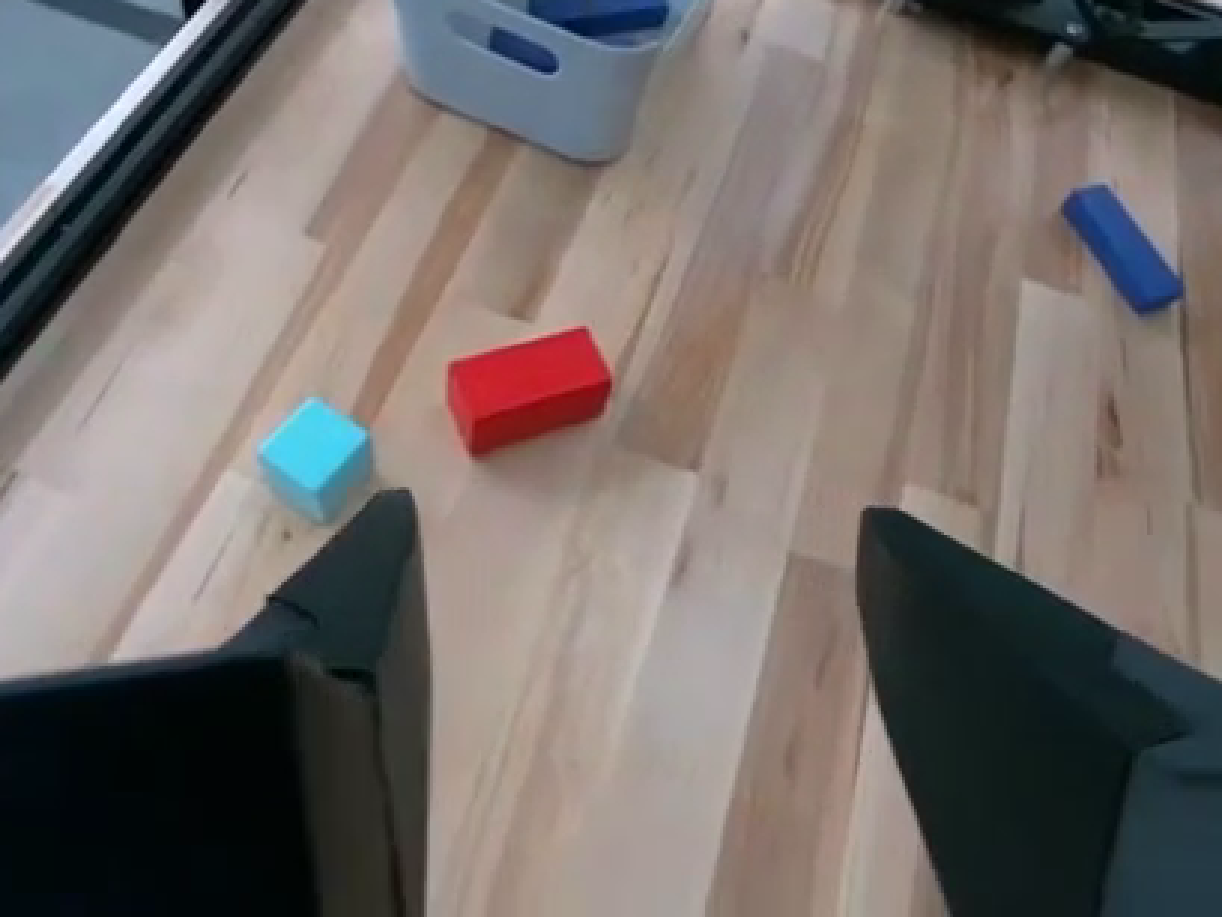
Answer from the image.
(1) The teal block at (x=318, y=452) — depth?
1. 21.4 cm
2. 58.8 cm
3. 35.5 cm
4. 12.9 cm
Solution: 3
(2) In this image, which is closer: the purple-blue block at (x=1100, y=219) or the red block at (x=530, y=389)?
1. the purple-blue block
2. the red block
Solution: 2
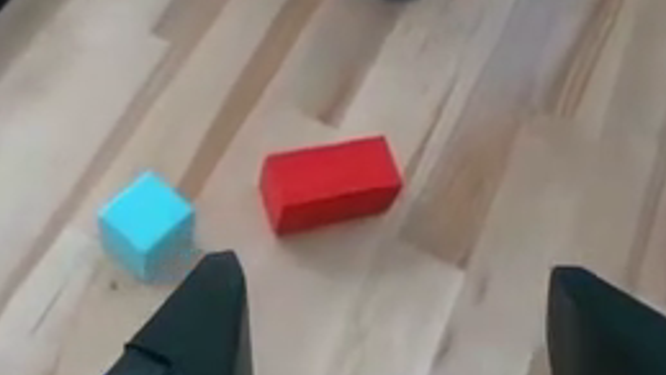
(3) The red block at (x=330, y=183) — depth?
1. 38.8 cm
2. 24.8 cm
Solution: 1
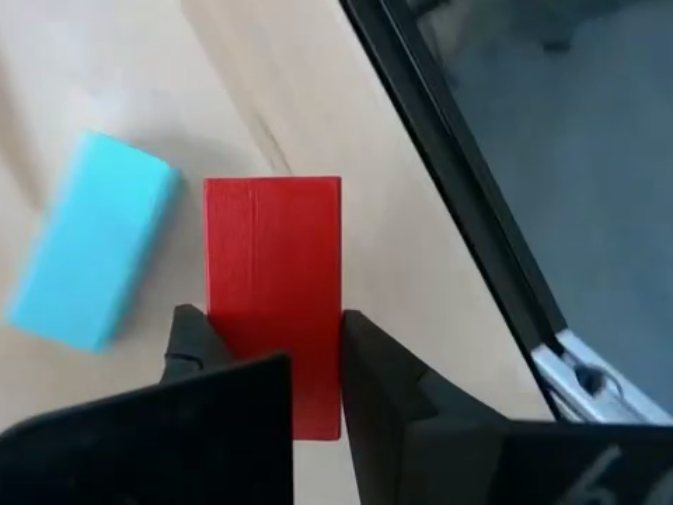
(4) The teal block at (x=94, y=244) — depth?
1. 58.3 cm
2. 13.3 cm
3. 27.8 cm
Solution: 2
